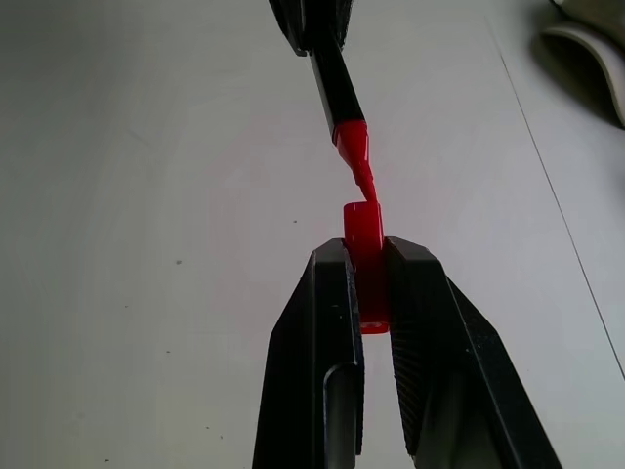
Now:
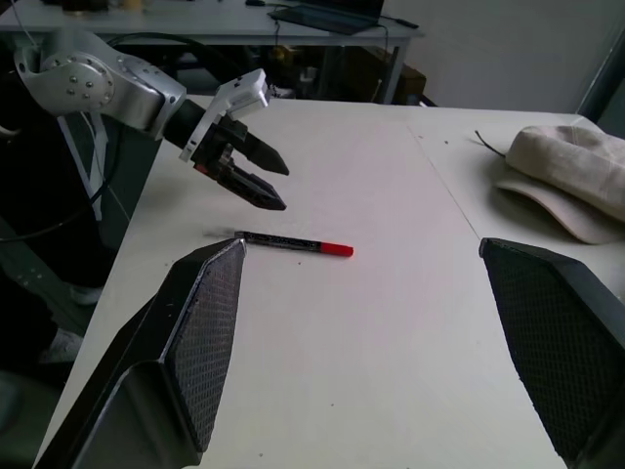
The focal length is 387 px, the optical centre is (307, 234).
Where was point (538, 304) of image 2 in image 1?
on the gripper
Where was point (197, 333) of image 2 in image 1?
on the gripper
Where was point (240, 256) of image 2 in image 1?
on the gripper
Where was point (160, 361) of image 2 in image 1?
on the gripper
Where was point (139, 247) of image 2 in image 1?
out of view
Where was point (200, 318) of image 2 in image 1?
on the gripper
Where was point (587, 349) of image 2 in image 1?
on the gripper
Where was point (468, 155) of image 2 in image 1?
out of view
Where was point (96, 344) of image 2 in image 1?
out of view
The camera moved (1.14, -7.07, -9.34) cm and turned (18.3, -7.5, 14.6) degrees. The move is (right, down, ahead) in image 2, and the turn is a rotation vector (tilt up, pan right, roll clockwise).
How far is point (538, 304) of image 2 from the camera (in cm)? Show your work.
Match in image 1: it moves with the camera, so can't triangulate
Depth by eye ≈ 7.6 cm
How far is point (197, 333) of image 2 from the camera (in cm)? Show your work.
Match in image 1: it moves with the camera, so can't triangulate
Depth by eye ≈ 7.0 cm
